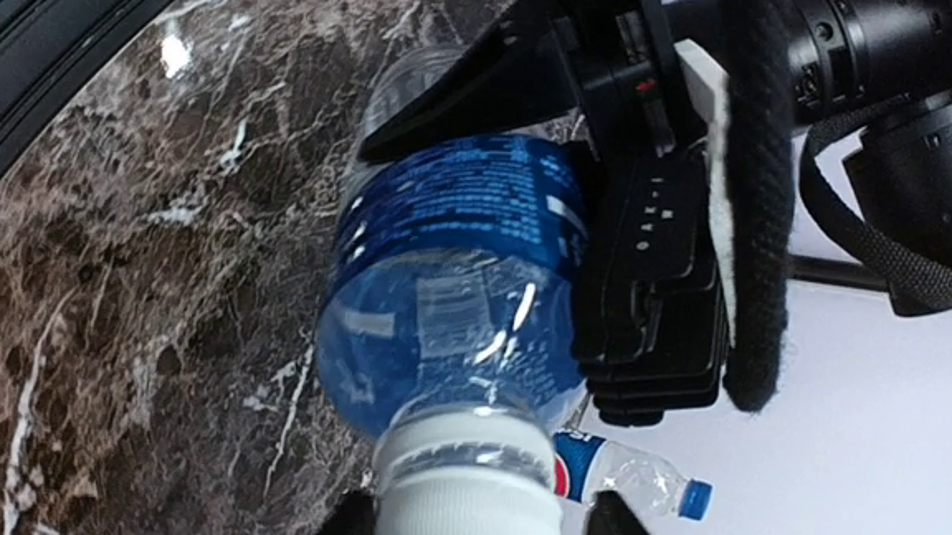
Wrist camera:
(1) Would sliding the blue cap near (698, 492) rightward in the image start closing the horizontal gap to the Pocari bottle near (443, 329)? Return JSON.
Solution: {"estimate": "no"}
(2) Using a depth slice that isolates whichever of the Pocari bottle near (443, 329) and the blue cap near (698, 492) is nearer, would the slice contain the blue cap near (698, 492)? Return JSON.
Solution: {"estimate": "no"}
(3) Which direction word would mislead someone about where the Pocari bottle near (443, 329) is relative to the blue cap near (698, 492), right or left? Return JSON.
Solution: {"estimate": "right"}
